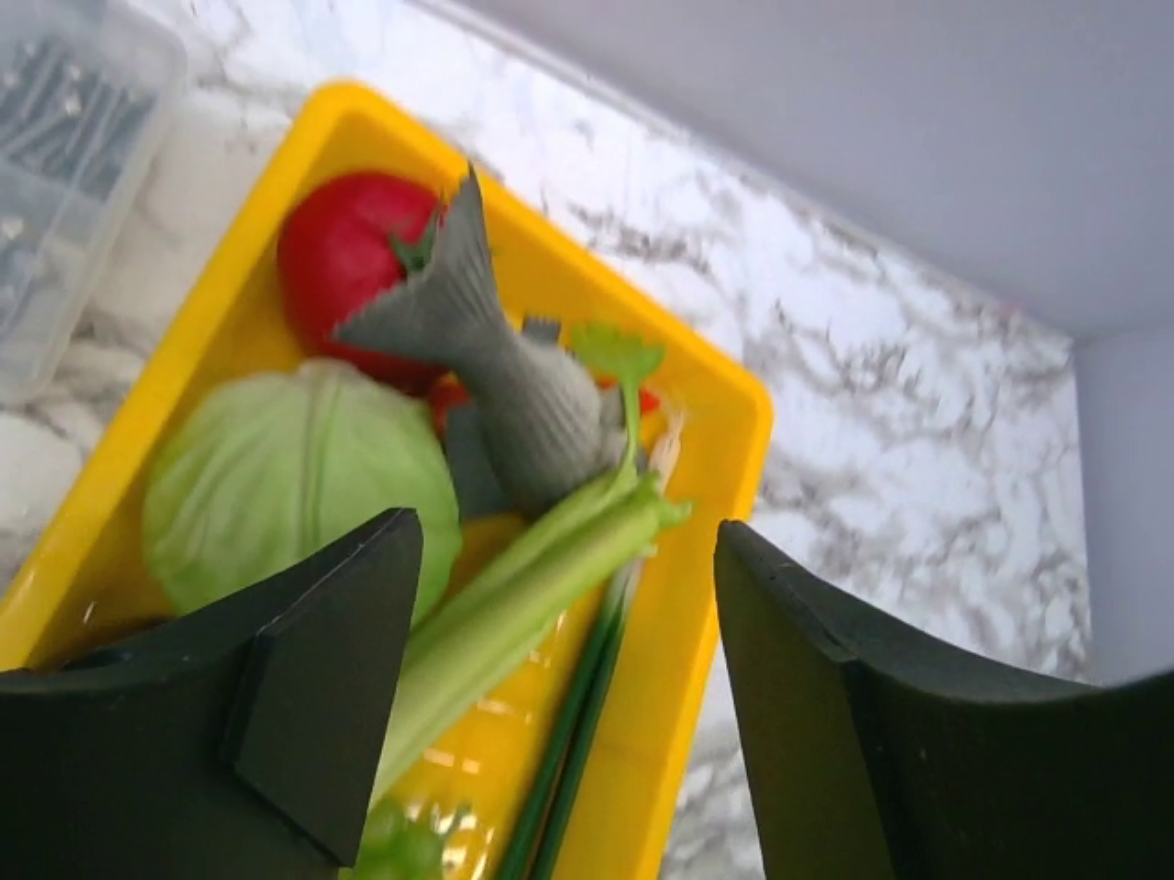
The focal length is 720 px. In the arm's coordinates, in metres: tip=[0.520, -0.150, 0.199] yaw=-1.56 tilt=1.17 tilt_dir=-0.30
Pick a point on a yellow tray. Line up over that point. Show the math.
Yellow tray: pixel (83, 591)
Going straight down, the gripper lands at: (321, 564)
Offset right in the picture ≈ -0.079 m
Offset up in the picture ≈ -0.011 m
Picture right, in the arm's axes = (cos(yaw), sin(yaw)) = (cos(-1.56), sin(-1.56)) = (0.011, -1.000)
Picture up, in the arm's axes = (-sin(yaw), cos(yaw)) = (1.000, 0.011)
Move = offset right * picture right + offset up * picture up = -0.079 * (0.011, -1.000) + (-0.011) * (1.000, 0.011) = (-0.012, 0.079) m
New position = tip + move = (0.520, -0.150) + (-0.012, 0.079) = (0.508, -0.071) m
Distance to move = sqrt((-0.012)^2 + 0.079^2) = 0.080 m
Lined up to begin with (within 0.02 m)? 0.080 >= 0.02, so no
